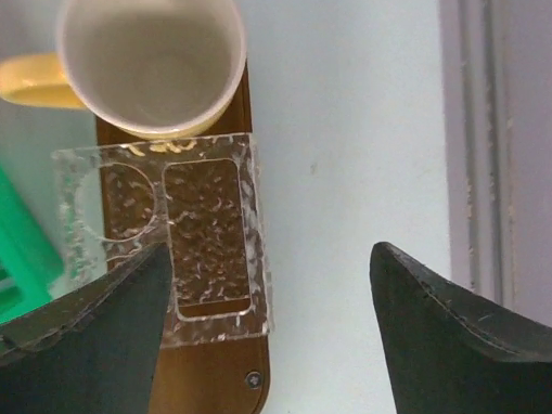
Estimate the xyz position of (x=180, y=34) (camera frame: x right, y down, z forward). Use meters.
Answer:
(-0.055, -0.100, 0.266)

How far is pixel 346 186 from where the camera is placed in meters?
0.34

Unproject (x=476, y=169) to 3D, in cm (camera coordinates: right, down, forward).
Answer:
(16.2, -3.0, 37.7)

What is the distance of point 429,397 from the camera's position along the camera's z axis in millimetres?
88

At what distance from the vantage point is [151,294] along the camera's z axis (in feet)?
0.38

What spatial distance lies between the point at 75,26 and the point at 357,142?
209 mm

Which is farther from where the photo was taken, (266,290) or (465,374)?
(266,290)

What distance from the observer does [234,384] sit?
312 mm

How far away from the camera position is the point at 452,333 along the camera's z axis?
7.8 cm

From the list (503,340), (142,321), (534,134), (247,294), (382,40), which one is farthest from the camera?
(534,134)

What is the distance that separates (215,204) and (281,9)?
0.18 m

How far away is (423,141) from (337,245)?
0.334 feet

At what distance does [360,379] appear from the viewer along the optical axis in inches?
13.88

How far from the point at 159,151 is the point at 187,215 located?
1.30 inches

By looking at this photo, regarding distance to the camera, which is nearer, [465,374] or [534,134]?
[465,374]

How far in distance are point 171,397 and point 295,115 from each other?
21.0cm

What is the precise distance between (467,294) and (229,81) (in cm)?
14.7

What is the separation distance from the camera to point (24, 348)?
6.7 cm

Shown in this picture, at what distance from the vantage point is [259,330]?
228 millimetres

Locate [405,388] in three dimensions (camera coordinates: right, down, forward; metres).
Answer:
(0.028, 0.040, 0.104)

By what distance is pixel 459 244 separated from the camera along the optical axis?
364 mm

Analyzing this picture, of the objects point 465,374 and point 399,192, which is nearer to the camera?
point 465,374

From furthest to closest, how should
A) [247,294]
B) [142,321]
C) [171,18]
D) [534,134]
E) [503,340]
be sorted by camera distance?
[534,134] → [171,18] → [247,294] → [142,321] → [503,340]
